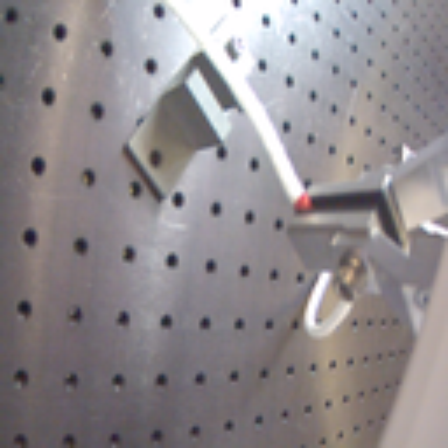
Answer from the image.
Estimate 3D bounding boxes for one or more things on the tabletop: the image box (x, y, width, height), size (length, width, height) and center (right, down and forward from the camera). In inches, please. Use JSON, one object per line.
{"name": "metal angle bracket", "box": [126, 52, 112, 148], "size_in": [2.1, 1.2, 1.2], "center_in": [-0.7, -1.5, 7.1]}

